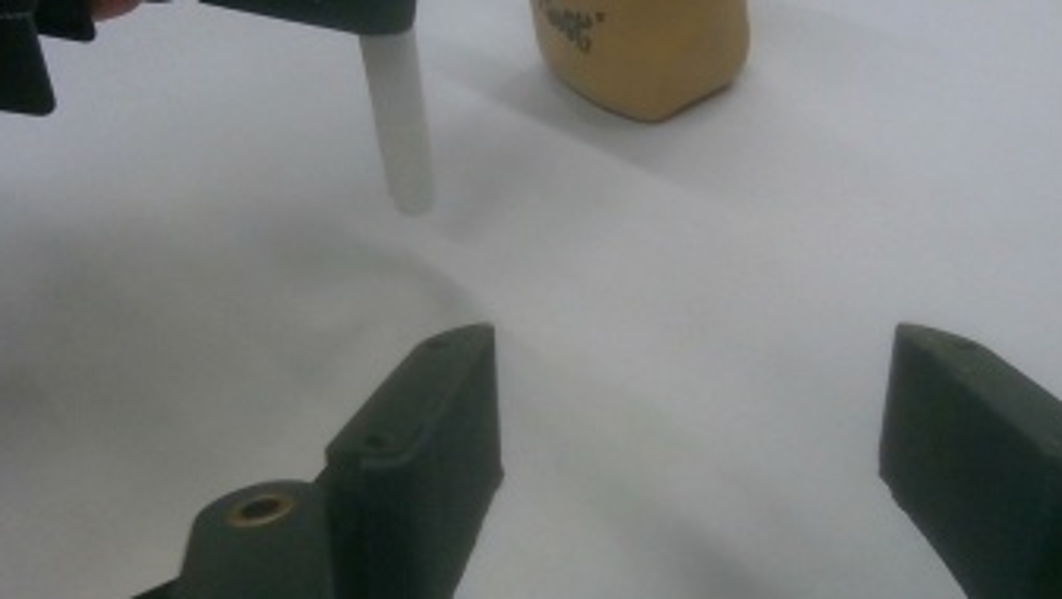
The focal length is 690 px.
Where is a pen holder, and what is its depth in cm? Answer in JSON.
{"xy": [641, 17], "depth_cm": 22.2}
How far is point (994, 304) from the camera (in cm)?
18.7
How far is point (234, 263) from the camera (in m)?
0.21
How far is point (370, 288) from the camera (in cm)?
20.3
